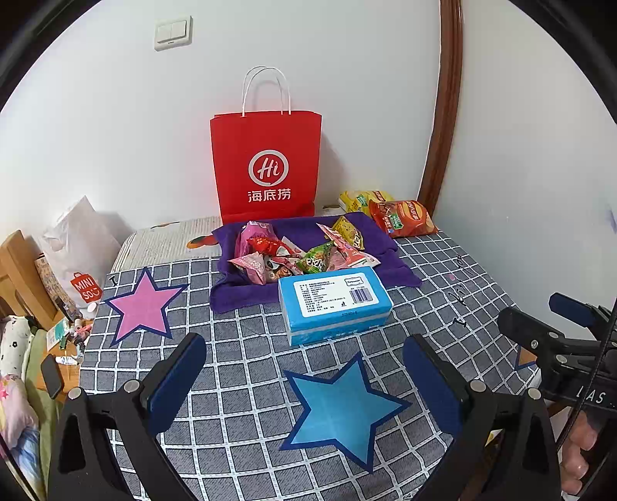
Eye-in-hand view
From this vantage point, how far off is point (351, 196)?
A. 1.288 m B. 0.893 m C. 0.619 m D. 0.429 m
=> C
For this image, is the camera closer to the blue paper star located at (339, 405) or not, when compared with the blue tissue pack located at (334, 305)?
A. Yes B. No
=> A
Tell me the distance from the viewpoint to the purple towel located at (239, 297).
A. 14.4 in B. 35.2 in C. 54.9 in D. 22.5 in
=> A
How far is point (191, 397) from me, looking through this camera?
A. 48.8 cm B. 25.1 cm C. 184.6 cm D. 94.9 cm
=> B
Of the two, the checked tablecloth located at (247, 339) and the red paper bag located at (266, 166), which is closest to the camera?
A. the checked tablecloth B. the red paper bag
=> A
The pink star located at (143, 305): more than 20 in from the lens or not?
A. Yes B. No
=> B
